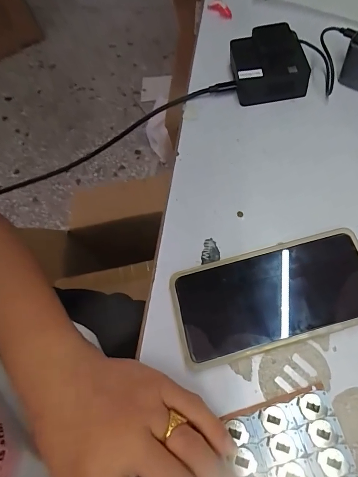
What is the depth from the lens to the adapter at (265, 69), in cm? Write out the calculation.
Edges: (231, 71), (306, 58)
Physical size across the view: about 8.4 cm
Apparent size = sqrt((306 - 231)^2 + (71 - 58)^2) = 76 px
Focal length: about 340 px
Distance from the camera = focal length * physical size / apparent size = 340 * 8.4 / 76 = 37.6 cm
